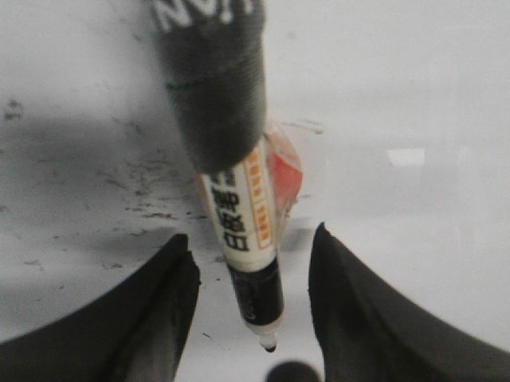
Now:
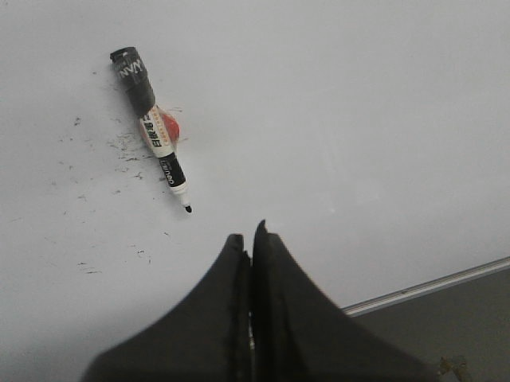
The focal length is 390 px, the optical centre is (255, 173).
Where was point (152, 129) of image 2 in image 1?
[235, 209]
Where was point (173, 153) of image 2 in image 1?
[273, 263]
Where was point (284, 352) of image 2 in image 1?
on the gripper
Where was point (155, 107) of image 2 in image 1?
[262, 144]
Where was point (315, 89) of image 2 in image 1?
out of view
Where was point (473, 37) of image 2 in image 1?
out of view
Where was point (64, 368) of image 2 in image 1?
out of view
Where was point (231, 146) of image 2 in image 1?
[409, 228]
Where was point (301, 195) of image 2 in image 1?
[501, 323]
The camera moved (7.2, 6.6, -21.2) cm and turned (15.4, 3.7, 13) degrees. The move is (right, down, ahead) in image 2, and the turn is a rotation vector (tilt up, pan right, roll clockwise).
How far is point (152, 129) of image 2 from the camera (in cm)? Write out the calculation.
In image 1: (235, 209)
Lens distortion: small
With the camera's turn undone = (235, 209) rotated by (-15.4, -3.7, -13) degrees = (229, 327)
Shift in y = 327 − 129 = 198 px
Pixels from centre = 327 − 173 = 154 px
Depth = (focal length × move down − pixels from centre × move ahead) ÷ shift = (390 × 6.6 − 154 × (-21.2)) ÷ 198 = (2574 − (-3264.8)) ÷ 198 = 5838.8 ÷ 198 = 29.5 cm
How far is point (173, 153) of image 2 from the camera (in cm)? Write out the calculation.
In image 1: (273, 263)
Lens distortion: small
With the camera's turn undone = (273, 263) rotated by (-15.4, -3.7, -13) degrees = (283, 378)
Shift in y = 378 − 153 = 225 px
Pixels from centre = 378 − 173 = 205 px
Depth = (focal length × move down − pixels from centre × move ahead) ÷ shift = (390 × 6.6 − 205 × (-21.2)) ÷ 225 = (2574 − (-4346)) ÷ 225 = 6920 ÷ 225 = 30.8 cm
